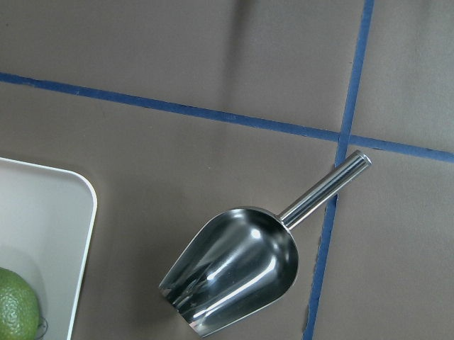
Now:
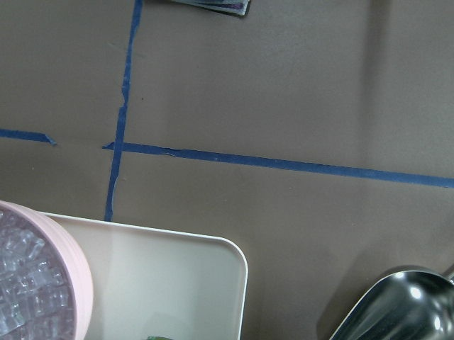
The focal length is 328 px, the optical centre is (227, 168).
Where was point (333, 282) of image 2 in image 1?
[185, 223]
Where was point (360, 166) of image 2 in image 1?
[222, 110]
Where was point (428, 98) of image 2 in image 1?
[294, 46]
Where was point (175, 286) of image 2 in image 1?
[24, 219]
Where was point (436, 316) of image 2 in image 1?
[273, 257]
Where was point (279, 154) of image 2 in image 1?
[142, 91]
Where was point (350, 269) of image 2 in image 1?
[203, 211]
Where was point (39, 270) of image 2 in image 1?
out of view
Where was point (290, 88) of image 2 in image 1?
[159, 26]
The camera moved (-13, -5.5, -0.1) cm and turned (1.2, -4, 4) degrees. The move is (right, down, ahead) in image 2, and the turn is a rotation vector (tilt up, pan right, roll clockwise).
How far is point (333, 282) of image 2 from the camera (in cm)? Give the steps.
In image 1: (185, 223)
Lens distortion: small
Corrected for the turn = (185, 223) rotated by (-1.2, 4, -4) degrees = (212, 232)
Parallax in x = 212 - 333 = -121 px
Pixels from centre = 212 - 227 = -15 px
Depth = (focal length * move right - pixels from centre * move ahead) / parallax = (328 * (-13) - (-15) * (-0.1)) / (-121) = (-4264 - 1.5) / (-121) = -4265.5 / (-121) = 35.3 cm
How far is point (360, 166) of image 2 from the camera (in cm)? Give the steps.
In image 1: (222, 110)
Lens distortion: small
Corrected for the turn = (222, 110) rotated by (-1.2, 4, -4) degrees = (241, 117)
Parallax in x = 241 - 360 = -119 px
Pixels from centre = 241 - 227 = 14 px
Depth = (focal length * move right - pixels from centre * move ahead) / parallax = (328 * (-13) - 14 * (-0.1)) / (-119) = (-4264 - (-1.4)) / (-119) = -4262.6 / (-119) = 35.8 cm
